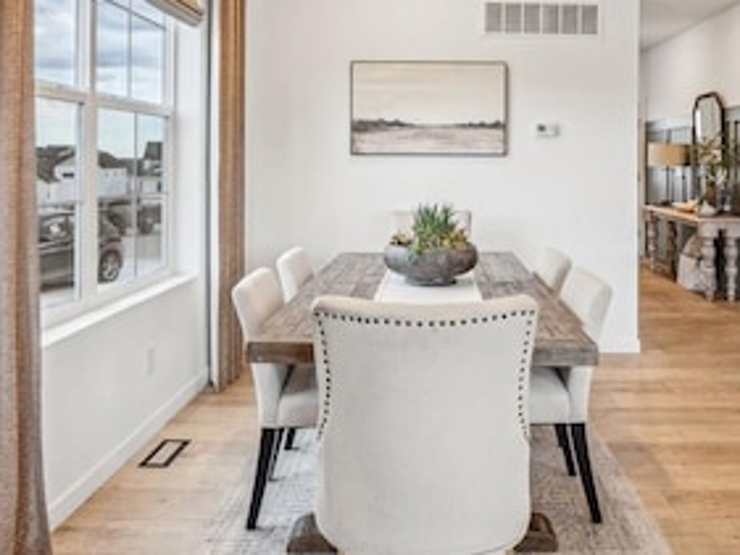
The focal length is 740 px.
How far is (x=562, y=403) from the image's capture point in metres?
2.48

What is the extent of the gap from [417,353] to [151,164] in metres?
2.67

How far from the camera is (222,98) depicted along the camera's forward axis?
402 cm

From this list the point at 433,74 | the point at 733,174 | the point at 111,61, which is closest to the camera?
the point at 111,61

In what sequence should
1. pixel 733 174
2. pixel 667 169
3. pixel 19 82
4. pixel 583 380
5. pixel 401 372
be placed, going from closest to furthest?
pixel 401 372
pixel 19 82
pixel 583 380
pixel 733 174
pixel 667 169

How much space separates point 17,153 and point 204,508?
1.44 meters

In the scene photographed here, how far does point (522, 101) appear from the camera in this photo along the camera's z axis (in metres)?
4.60

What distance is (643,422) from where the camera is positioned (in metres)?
3.53

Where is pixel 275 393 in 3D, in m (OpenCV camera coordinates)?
(-0.29, 0.36, 2.52)

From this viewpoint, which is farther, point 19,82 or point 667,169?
point 667,169

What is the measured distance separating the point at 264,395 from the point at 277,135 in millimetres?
2633

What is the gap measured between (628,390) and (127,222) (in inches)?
107

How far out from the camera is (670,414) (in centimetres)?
363

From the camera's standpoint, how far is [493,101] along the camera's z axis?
4572 millimetres

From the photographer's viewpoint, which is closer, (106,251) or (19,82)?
(19,82)

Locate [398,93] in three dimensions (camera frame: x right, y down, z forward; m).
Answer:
(0.20, -1.20, 4.63)

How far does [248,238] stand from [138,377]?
1609 mm

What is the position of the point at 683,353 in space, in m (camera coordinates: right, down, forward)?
(2.05, 0.49, 4.70)

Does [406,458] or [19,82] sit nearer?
[406,458]

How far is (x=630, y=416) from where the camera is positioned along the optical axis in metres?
3.61

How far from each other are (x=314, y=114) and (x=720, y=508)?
323cm

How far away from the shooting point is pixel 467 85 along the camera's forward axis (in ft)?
15.0

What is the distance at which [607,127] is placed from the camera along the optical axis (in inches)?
181
